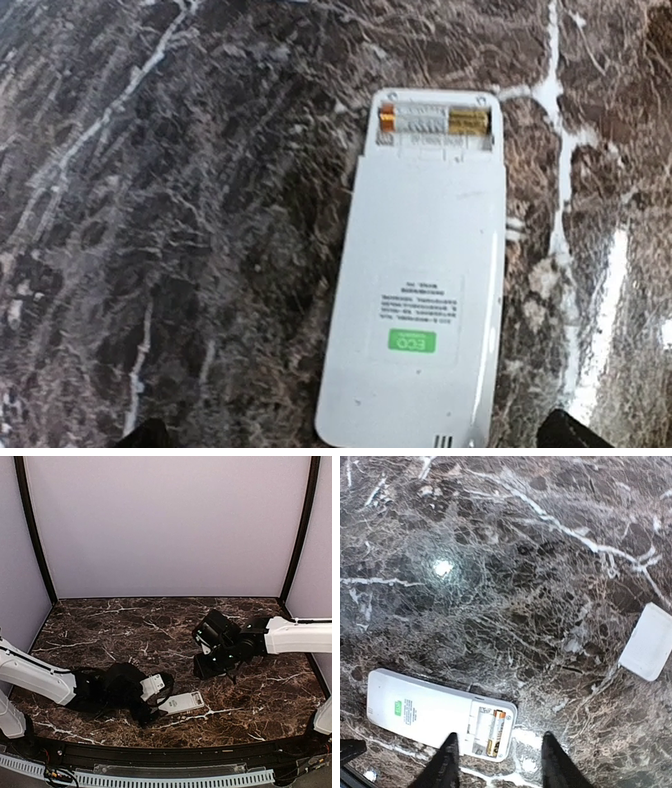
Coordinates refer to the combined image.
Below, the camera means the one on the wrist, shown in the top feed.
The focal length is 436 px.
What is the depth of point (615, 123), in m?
0.164
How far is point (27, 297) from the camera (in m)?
0.187
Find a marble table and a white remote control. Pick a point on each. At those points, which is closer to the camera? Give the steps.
Marble table: pixel (141, 225), depth ~ 18.9 cm
White remote control: pixel (415, 315), depth ~ 13.4 cm
Compare the depths: 13.4 < 18.9
Closer to the camera: white remote control
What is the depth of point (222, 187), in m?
0.188
